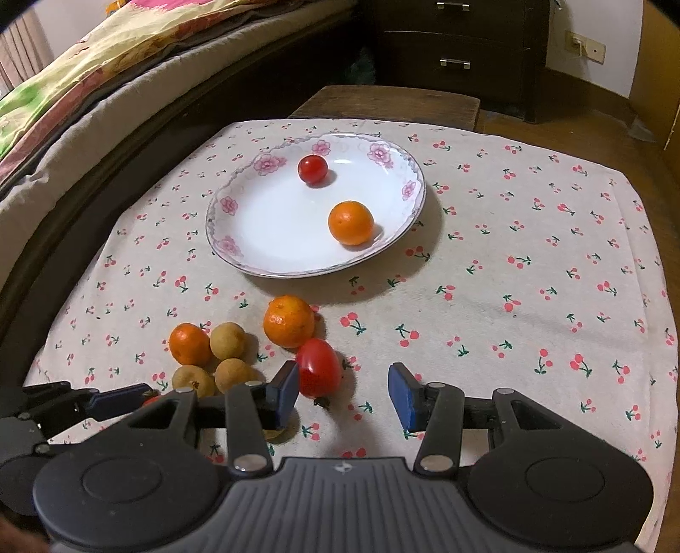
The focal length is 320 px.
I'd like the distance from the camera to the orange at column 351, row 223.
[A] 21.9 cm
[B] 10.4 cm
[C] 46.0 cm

A

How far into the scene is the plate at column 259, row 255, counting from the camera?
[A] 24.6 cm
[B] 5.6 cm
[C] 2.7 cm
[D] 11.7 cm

A

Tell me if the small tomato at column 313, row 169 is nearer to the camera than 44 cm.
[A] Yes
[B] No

A

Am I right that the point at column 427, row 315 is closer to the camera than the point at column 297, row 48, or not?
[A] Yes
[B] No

A

